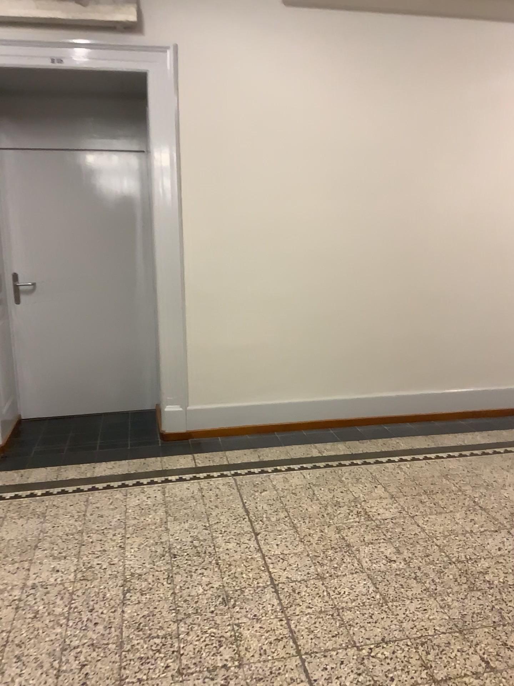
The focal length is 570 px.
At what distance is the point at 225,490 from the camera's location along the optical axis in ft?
10.3

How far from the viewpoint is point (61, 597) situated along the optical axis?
88.8 inches

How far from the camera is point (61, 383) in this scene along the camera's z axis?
4371 millimetres

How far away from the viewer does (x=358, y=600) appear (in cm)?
223

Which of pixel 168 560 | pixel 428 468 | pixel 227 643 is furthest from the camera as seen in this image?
pixel 428 468

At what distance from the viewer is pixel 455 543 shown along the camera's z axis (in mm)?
2623

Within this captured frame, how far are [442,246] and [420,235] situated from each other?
0.19 m

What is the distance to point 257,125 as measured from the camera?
366 centimetres

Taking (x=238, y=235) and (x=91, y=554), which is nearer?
(x=91, y=554)

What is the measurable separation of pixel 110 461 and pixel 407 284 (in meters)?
2.37

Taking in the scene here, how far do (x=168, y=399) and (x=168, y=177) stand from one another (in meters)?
1.47

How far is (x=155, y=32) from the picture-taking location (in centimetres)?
344

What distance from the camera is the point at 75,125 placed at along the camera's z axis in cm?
401

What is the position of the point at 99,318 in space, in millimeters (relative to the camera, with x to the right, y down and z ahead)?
(-1197, -126, 4344)

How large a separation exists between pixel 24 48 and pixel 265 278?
1.98m

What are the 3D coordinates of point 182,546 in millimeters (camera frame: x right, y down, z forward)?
(-338, 965, 2604)

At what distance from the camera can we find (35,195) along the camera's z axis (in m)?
4.06

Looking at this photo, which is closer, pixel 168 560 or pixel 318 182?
pixel 168 560

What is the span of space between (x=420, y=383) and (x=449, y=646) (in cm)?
246

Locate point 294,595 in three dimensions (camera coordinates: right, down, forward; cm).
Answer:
(15, 103, 226)

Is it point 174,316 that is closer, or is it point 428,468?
point 428,468

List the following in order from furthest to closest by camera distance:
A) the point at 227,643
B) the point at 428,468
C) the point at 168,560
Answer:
1. the point at 428,468
2. the point at 168,560
3. the point at 227,643

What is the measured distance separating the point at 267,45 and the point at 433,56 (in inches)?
45.1
